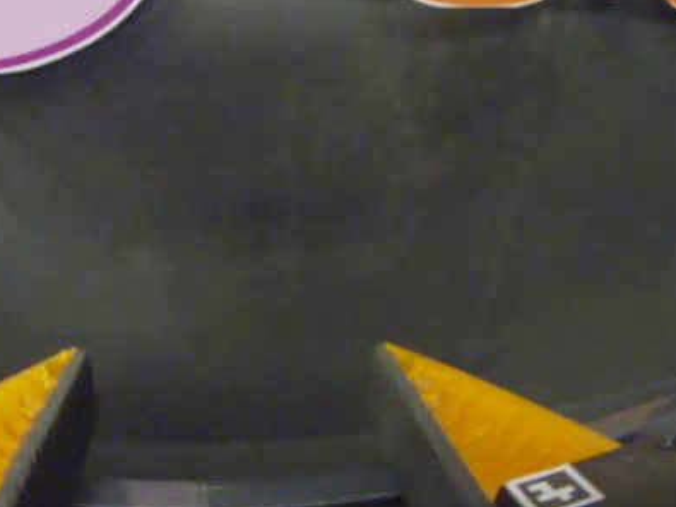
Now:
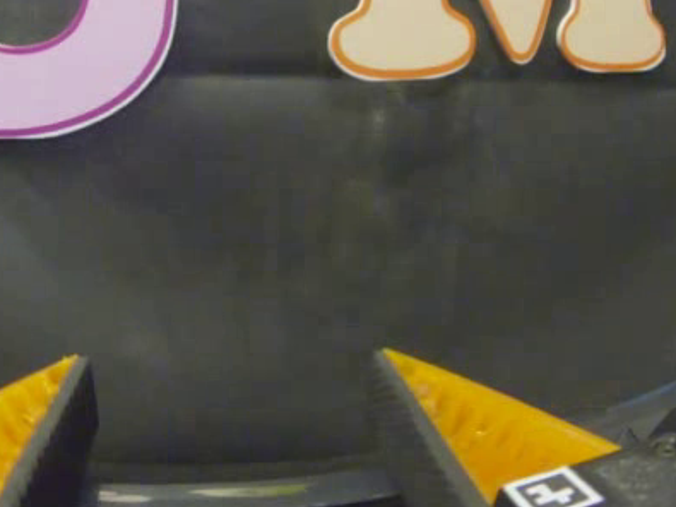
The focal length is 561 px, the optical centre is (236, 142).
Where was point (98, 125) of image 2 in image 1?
[81, 55]
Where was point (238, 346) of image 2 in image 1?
[252, 318]
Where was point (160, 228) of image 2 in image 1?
[158, 184]
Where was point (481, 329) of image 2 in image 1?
[528, 302]
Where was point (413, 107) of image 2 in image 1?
[481, 39]
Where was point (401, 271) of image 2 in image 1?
[448, 237]
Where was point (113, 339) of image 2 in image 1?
[107, 309]
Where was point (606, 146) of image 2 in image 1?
out of view
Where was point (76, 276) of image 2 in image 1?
[59, 239]
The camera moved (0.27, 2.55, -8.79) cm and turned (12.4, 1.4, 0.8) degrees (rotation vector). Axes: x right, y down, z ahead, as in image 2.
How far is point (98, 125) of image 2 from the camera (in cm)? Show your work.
Same point in image 1: (81, 55)
Lens distortion: too large to triangulate
Depth by eye: about 38.2 cm
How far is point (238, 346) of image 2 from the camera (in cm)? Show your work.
Same point in image 1: (252, 318)
Lens distortion: too large to triangulate
Depth by eye: about 40.1 cm
